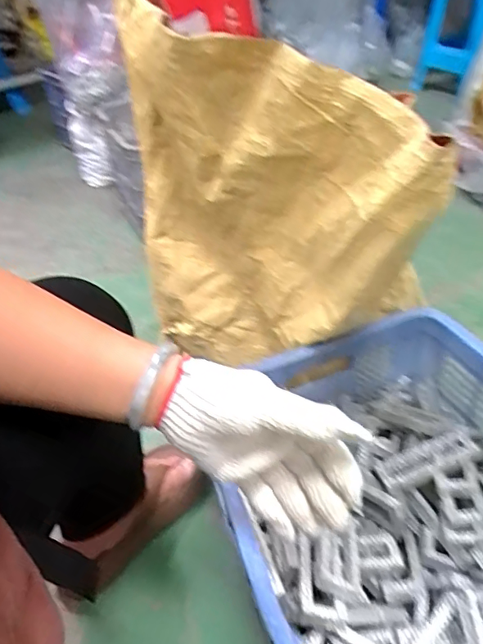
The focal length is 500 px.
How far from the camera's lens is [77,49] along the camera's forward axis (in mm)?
1556

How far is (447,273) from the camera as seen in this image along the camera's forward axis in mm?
1235

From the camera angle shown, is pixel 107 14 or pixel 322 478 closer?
pixel 322 478

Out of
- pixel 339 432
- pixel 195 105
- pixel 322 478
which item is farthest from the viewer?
pixel 195 105

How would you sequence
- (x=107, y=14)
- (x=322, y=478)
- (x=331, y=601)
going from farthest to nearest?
(x=107, y=14), (x=331, y=601), (x=322, y=478)

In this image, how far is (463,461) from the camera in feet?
1.797

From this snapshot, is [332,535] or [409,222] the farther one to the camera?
[332,535]

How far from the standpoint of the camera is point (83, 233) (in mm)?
1532

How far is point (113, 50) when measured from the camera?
1474 mm

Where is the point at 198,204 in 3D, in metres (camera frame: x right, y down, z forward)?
(-0.055, -0.150, 0.656)

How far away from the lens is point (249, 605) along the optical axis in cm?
64.8

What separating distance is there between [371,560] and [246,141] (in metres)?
0.449

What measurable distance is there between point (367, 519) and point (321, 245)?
32.3cm

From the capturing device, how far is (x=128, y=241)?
1449 mm

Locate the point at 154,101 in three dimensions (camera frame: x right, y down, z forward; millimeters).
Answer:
(-90, -228, 535)

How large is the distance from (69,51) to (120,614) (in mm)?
1529

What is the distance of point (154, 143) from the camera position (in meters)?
0.597

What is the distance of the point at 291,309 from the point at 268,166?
0.191 m

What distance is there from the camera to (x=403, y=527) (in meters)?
0.569

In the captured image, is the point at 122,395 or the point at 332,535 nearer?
the point at 122,395

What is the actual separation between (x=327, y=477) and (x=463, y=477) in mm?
263

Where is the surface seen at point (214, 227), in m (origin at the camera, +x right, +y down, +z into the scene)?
(-0.036, -0.124, 0.675)

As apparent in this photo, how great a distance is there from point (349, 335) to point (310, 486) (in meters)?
0.296
